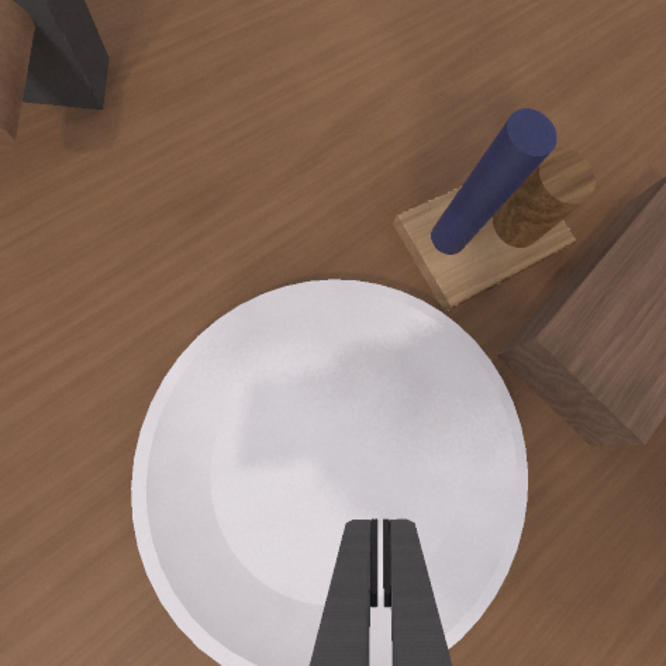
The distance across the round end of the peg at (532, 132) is 1.5 cm.
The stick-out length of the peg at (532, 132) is 6.7 cm.
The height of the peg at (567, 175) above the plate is 3.7 cm.
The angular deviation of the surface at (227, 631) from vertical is 62°.
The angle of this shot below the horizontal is 75°.
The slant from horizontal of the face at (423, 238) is 2°.
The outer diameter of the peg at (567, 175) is 2.1 cm.
